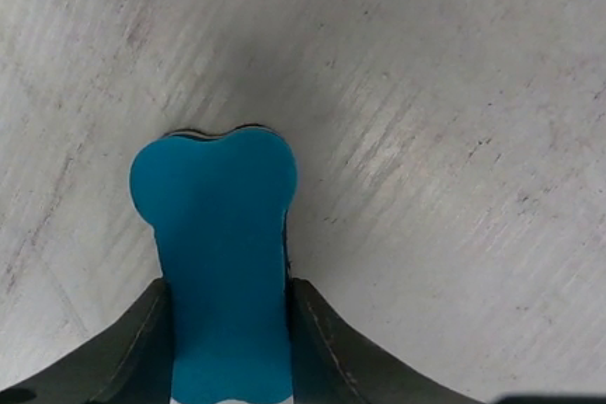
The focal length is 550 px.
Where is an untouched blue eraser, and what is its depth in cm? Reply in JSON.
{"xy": [215, 195], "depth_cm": 13.0}
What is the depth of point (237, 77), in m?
0.14
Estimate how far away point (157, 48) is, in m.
0.14
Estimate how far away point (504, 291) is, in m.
0.15
